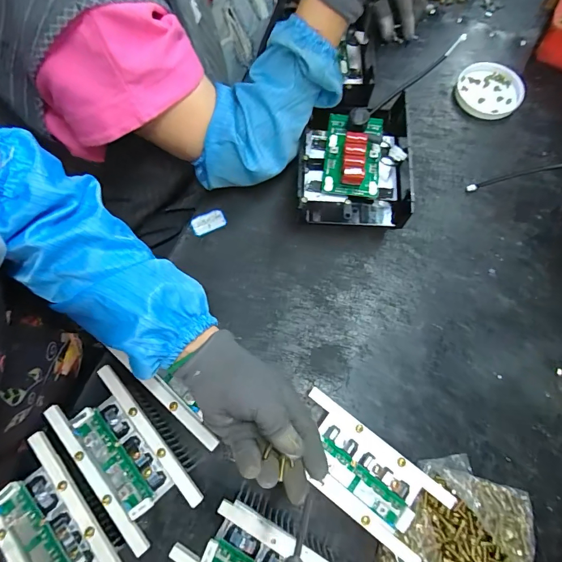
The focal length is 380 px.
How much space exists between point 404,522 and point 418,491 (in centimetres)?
3.5

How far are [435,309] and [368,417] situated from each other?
0.551 feet

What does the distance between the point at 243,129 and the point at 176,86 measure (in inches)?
3.32

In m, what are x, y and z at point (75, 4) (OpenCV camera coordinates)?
(-0.168, -0.225, 0.309)

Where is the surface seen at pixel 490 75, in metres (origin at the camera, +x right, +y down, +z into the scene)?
(0.352, -0.345, 0.635)

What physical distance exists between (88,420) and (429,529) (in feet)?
1.27

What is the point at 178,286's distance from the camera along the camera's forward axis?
1.069 feet

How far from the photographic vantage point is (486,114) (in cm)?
61.4

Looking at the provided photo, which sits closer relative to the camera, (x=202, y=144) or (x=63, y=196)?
(x=63, y=196)

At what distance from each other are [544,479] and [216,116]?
0.57m

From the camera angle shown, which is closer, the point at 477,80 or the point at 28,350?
the point at 28,350

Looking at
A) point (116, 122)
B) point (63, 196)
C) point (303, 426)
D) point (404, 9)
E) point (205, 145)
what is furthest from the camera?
point (404, 9)

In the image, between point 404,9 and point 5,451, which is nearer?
point 5,451

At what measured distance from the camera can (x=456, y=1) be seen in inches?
28.46

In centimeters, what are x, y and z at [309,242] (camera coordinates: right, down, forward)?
(4.0, -5.5, 54.1)

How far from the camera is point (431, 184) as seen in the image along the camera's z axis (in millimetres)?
574

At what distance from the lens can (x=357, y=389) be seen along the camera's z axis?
478 millimetres

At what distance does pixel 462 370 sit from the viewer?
0.48m

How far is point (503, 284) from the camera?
0.52 m

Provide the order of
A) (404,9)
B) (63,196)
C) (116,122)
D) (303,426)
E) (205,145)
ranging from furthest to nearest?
(404,9)
(205,145)
(116,122)
(303,426)
(63,196)

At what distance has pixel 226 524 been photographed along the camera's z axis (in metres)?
0.39

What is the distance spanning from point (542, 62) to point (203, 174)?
610mm

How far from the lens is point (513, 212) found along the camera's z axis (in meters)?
0.56
